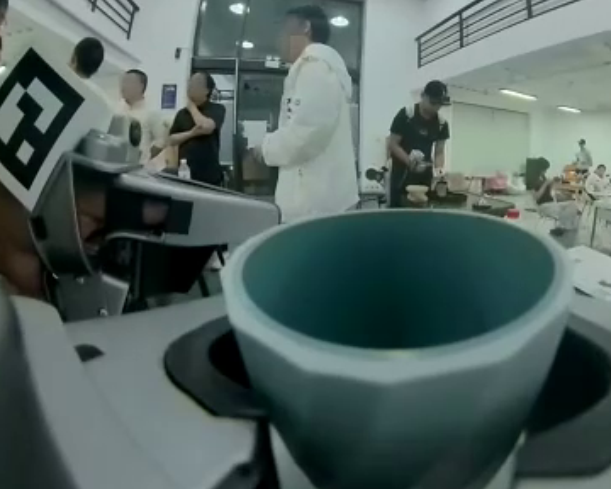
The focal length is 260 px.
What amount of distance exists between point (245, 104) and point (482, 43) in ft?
15.445

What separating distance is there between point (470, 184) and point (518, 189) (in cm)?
156.4

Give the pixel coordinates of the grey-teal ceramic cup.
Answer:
[396, 331]

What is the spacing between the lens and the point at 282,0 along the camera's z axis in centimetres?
422.7

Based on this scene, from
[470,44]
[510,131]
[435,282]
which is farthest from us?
[510,131]

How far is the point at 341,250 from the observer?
87 millimetres

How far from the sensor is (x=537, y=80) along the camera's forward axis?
2619mm

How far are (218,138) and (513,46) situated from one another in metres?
3.736

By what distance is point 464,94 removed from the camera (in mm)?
4456

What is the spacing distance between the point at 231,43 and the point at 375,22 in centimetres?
321.5

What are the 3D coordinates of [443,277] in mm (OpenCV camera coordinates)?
(45, 13, 80)

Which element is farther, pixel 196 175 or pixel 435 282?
pixel 196 175

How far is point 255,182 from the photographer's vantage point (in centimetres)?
556.9

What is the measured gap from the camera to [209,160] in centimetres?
206.9

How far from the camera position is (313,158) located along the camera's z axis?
3.207 ft

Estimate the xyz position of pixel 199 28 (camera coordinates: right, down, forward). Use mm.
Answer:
(-2667, -4272, 4448)

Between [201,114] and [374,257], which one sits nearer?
[374,257]

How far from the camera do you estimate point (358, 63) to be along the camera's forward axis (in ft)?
15.453
